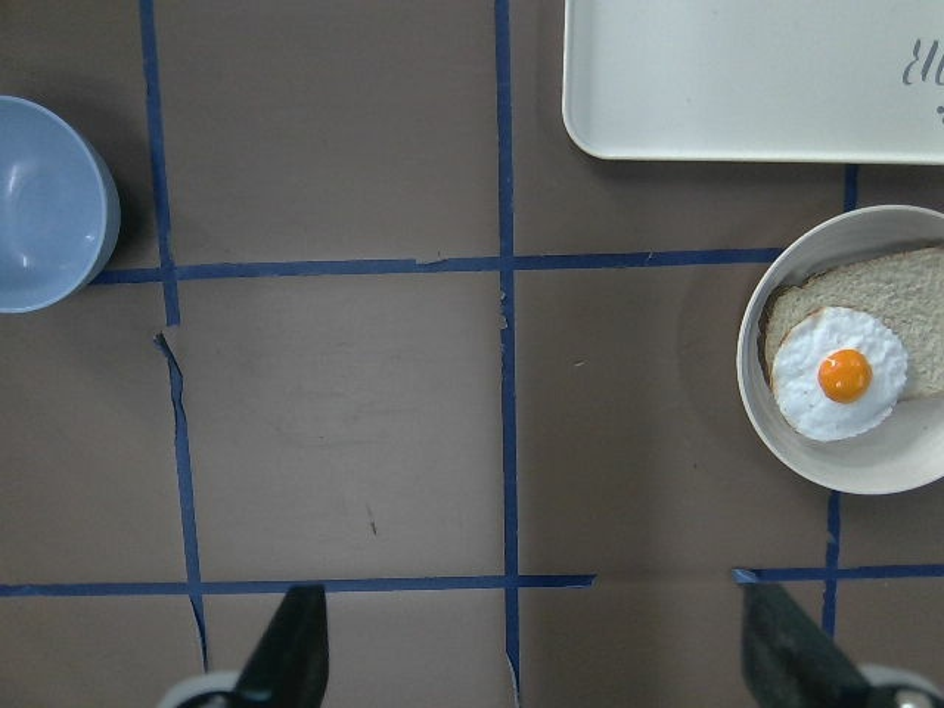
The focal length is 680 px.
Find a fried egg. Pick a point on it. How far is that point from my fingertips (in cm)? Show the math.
Where the fingertips would meet: at (529, 602), depth ≈ 16.0 cm
Fried egg: at (841, 362), depth ≈ 45.7 cm
Forward = object depth - fingertip depth = 45.7 - 16.0 = 29.7 cm
Right of the fingertips ≈ 23.2 cm
Down from the fingertips ≈ -5.4 cm
Distance = sqrt(forward^2 + right^2 + down^2) = sqrt(29.7^2 + 23.2^2 + (-5.4)^2) = 38.1 cm
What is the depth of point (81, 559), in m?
0.52
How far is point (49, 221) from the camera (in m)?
0.48
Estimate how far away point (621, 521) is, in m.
0.51
